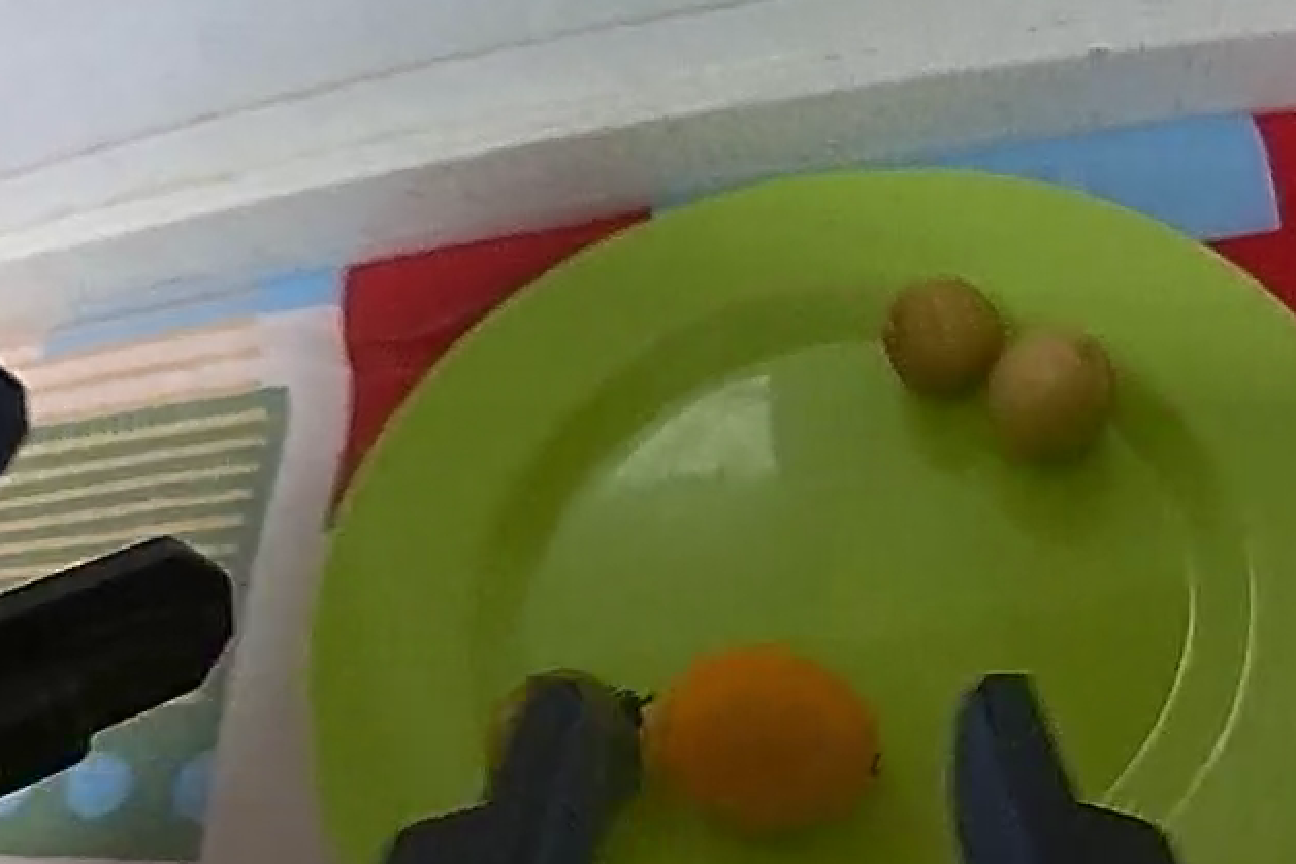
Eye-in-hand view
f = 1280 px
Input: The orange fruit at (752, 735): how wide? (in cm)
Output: 4cm
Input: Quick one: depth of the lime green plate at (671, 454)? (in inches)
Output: 11in
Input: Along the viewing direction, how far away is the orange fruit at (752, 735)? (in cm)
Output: 21cm
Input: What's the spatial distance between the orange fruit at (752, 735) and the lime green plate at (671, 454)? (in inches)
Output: 3in
